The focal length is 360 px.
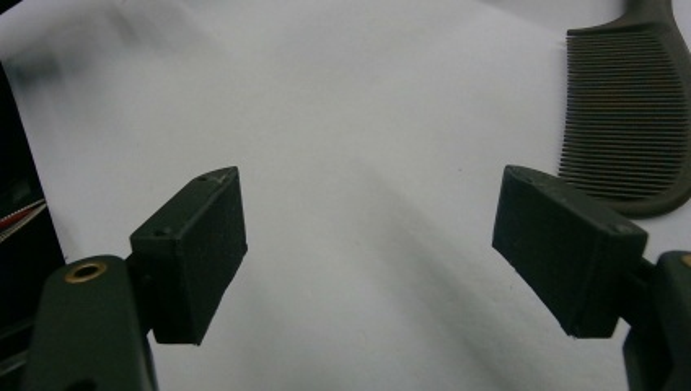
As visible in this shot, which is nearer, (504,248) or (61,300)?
(61,300)

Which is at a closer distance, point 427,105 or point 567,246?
point 567,246

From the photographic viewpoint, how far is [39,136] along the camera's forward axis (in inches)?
10.72

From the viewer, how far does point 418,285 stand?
5.76 inches

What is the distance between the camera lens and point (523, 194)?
0.299ft

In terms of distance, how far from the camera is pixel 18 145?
276mm

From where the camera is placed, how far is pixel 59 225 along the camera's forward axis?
0.712ft

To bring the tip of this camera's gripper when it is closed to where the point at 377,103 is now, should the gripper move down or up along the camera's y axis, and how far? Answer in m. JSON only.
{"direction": "up", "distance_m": 0.059}

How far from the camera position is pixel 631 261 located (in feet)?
0.230

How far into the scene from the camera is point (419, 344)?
13.5 cm

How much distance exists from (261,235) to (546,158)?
0.460 ft

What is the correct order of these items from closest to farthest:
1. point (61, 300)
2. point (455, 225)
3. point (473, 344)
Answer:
point (61, 300)
point (473, 344)
point (455, 225)

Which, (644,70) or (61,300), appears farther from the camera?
(644,70)

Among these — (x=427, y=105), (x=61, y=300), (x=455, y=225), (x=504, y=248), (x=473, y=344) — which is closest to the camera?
(x=61, y=300)

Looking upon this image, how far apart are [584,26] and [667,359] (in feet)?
0.655

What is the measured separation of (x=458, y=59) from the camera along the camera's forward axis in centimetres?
20.6

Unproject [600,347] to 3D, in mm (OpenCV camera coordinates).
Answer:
(88, 52, 120)

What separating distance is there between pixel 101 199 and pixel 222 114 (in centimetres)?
9.1

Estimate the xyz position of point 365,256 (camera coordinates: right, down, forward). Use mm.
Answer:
(9, 27, 159)

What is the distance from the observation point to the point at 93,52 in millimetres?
317

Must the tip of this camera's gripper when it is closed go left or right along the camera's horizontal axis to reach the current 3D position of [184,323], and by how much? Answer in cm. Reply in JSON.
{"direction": "left", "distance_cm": 4.2}

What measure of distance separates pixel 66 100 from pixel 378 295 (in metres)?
0.306

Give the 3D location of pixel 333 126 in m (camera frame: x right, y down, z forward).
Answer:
(-0.007, -0.039, 0.203)

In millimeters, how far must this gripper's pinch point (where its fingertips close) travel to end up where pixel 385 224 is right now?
53

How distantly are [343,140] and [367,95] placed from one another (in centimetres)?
3.5

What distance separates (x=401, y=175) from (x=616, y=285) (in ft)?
0.365

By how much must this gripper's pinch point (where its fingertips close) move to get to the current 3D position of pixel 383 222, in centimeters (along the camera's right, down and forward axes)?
(0.9, 0.6, 5.3)
